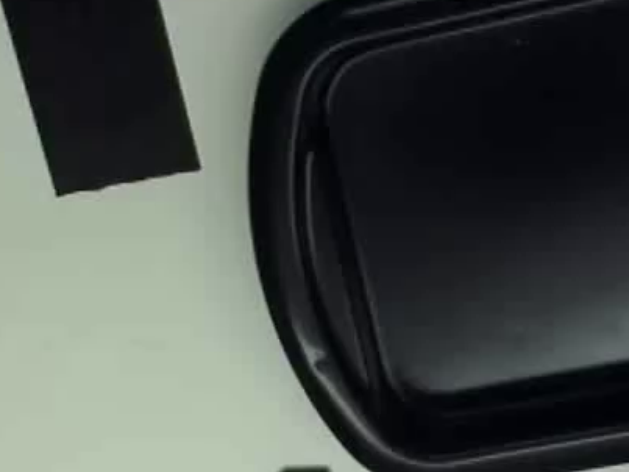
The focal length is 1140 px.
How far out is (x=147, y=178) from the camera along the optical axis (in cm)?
38.6

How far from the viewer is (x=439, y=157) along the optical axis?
1.193ft

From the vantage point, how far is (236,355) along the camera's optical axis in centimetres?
39.3

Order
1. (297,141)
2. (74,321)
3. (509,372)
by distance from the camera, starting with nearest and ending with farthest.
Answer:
(297,141) → (509,372) → (74,321)

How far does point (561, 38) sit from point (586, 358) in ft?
0.335

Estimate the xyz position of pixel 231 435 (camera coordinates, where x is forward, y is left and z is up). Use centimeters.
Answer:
(39.9, 2.9, -7.0)

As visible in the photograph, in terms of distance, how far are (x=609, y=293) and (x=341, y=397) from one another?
0.093 meters

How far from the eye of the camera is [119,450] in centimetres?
40.9

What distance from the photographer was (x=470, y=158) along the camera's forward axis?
1.188 feet

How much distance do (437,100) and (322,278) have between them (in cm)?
6.6

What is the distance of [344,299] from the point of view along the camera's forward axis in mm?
371

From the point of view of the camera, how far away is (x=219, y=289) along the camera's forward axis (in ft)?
1.277

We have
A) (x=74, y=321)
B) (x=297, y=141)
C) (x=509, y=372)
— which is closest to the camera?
(x=297, y=141)

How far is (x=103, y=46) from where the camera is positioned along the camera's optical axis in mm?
379

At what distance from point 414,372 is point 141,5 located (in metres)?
0.146

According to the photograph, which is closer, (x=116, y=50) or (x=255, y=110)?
(x=255, y=110)

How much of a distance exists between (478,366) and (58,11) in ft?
0.575

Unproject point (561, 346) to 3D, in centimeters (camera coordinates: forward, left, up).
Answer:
(36.9, -8.1, -3.6)

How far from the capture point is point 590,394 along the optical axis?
36.7 centimetres

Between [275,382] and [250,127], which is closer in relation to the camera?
[250,127]

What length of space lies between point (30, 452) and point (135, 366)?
0.175 ft

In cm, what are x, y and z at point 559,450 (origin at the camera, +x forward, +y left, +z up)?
(35.1, -7.7, -6.7)

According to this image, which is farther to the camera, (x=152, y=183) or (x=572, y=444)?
(x=152, y=183)
